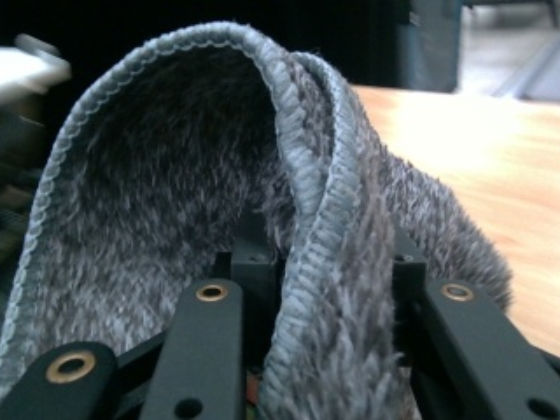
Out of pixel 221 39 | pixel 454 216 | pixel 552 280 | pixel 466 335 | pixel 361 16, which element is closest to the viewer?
pixel 466 335

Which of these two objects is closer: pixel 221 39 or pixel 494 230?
pixel 221 39

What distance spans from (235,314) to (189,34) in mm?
68

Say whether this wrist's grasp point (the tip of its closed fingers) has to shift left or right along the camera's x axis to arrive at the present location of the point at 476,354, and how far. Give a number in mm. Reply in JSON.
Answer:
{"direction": "right", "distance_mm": 21}

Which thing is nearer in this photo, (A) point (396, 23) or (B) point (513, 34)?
(A) point (396, 23)

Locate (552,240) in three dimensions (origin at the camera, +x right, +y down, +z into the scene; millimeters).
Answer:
(185, 21, 255)

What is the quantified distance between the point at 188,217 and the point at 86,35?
1.054 meters

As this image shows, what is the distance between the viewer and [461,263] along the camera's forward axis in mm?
122

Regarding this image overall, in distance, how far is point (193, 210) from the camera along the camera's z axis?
5.39 inches

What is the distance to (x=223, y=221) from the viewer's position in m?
0.140

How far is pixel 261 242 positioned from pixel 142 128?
56mm

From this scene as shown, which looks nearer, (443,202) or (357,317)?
(357,317)

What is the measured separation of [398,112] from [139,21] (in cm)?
91.0

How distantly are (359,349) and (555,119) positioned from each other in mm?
432

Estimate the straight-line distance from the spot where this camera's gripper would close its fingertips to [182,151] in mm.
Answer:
52

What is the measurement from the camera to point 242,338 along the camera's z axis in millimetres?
61

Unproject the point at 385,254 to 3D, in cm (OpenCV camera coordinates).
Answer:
(2.0, 0.8, 7.1)

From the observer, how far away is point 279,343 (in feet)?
0.198

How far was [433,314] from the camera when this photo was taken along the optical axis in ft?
0.225

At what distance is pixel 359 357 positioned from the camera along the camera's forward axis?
6.1cm

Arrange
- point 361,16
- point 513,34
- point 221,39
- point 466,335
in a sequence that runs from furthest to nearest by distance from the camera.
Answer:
point 513,34 → point 361,16 → point 221,39 → point 466,335

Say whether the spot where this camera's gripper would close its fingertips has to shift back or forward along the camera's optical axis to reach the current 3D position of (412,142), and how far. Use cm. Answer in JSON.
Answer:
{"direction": "forward", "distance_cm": 28.9}

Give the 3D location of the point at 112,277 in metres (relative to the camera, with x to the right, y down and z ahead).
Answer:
(-0.056, 0.023, 0.128)

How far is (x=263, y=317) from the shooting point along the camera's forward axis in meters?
0.079

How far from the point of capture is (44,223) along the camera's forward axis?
105 millimetres

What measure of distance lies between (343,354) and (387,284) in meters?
0.016

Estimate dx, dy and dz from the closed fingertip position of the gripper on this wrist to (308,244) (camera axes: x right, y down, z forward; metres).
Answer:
(-0.004, -0.003, -0.047)
